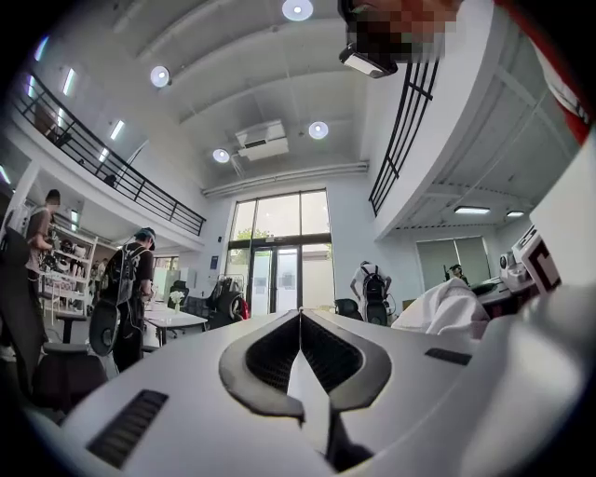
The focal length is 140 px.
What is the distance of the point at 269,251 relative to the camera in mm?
4390

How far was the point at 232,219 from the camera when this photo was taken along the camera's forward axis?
4939 millimetres

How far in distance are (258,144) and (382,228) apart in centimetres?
381.5

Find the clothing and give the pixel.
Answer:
(449, 308)

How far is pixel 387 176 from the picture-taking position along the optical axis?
271.6cm

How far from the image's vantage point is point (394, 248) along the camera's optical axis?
3.46 m

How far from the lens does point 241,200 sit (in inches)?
204.12

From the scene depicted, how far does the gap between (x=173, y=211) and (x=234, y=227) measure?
2.16m

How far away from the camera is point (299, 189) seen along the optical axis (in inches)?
189.05

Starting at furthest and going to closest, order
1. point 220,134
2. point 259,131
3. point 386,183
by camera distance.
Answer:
point 220,134, point 259,131, point 386,183

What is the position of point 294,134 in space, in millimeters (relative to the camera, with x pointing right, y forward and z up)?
(-109, 4044, 3531)

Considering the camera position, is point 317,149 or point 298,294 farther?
point 317,149

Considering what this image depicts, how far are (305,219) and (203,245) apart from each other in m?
3.86

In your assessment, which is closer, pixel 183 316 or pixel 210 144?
pixel 183 316

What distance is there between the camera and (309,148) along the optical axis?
4.51m

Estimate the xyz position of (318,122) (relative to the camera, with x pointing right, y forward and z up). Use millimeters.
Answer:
(539, 2981, 3041)

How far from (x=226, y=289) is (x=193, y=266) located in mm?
2066

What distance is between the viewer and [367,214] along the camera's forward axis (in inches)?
154.33
